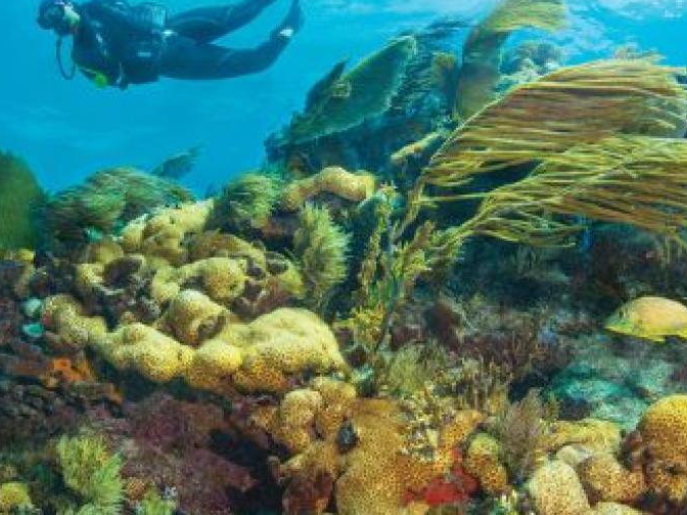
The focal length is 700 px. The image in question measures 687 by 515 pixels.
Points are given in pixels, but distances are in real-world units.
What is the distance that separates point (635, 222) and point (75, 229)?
13.6 ft

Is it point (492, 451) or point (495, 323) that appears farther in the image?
point (495, 323)

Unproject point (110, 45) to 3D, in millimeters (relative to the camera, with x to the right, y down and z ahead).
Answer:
(-2776, -2529, 8521)

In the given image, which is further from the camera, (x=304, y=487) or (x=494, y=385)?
(x=494, y=385)

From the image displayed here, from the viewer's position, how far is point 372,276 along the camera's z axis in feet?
16.3

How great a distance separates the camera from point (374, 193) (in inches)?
227

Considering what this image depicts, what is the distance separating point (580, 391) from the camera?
15.1 feet

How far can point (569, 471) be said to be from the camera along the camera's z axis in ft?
10.8

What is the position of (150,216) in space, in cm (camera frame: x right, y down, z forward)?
(-156, -33, 570)

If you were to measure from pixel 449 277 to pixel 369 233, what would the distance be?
715 mm

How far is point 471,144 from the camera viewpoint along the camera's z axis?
484 cm

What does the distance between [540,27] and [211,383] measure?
4170 mm

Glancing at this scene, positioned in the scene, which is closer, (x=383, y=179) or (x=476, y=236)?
(x=476, y=236)

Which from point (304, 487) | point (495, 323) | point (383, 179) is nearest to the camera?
point (304, 487)

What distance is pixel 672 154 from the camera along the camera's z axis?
14.0ft

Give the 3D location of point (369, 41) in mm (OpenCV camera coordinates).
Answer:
(1531, -12442, 40666)

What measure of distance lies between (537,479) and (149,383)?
251cm

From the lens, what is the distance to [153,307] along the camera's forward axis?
4.58 meters

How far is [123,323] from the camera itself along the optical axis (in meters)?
4.58

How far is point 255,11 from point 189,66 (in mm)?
1377

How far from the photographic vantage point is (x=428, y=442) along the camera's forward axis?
12.1 feet

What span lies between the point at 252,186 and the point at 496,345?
2.37m

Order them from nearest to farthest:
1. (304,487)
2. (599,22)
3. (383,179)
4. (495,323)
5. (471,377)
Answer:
(304,487), (471,377), (495,323), (383,179), (599,22)
